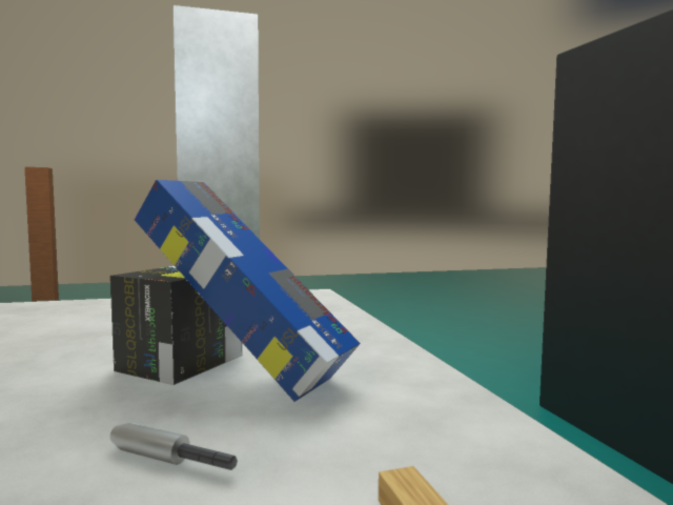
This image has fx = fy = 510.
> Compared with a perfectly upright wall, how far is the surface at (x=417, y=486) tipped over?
90°
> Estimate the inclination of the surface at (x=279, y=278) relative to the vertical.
51°
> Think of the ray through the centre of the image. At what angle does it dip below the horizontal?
6°
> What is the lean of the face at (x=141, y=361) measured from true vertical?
0°
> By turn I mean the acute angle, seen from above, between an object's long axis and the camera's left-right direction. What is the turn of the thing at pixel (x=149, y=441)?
23°
